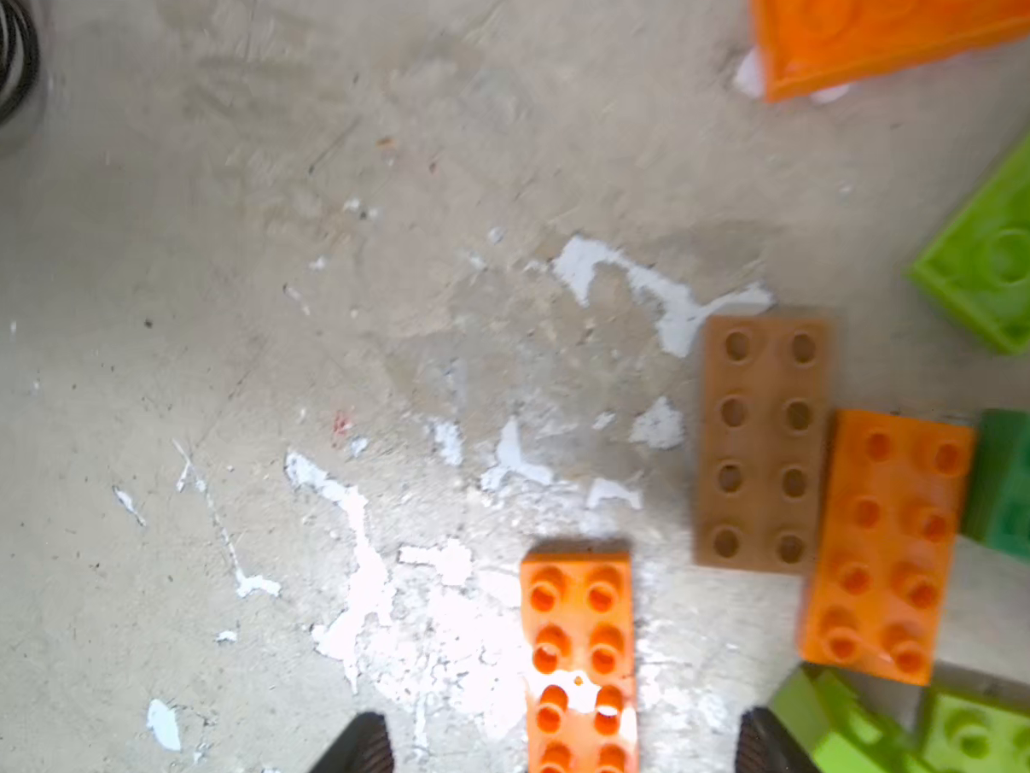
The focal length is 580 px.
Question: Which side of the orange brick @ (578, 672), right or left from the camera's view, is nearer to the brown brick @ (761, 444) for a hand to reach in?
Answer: Right

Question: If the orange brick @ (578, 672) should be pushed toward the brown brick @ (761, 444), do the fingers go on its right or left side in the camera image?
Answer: Left

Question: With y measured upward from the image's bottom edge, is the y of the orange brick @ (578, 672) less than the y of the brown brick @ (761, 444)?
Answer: Yes

